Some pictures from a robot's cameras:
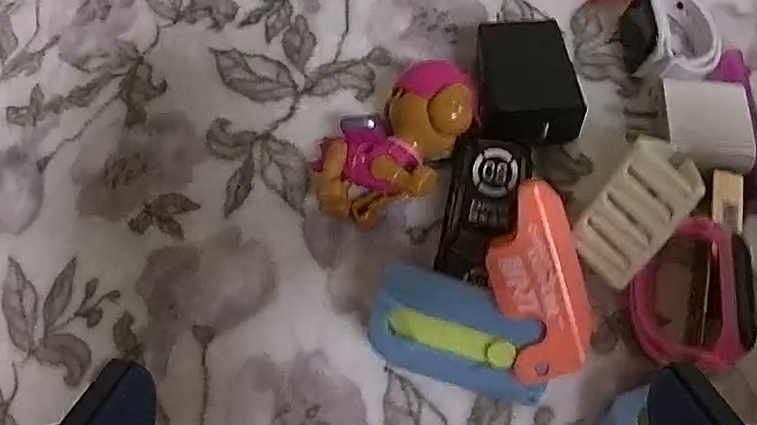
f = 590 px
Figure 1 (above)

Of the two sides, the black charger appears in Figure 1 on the right.
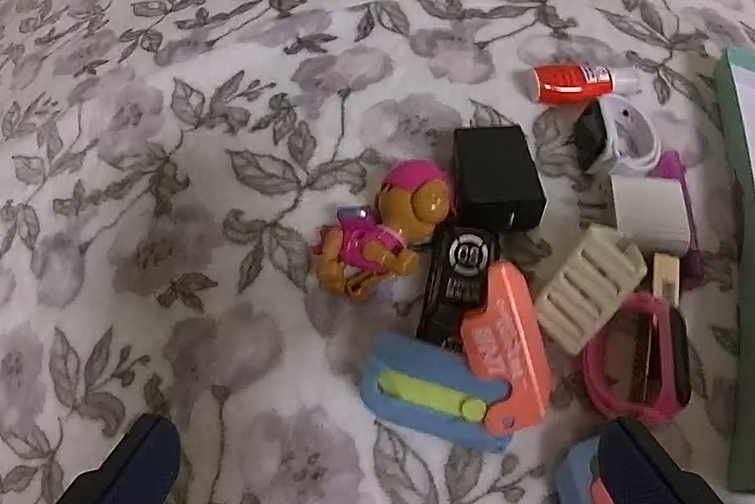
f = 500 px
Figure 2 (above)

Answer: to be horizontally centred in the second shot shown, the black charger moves left.
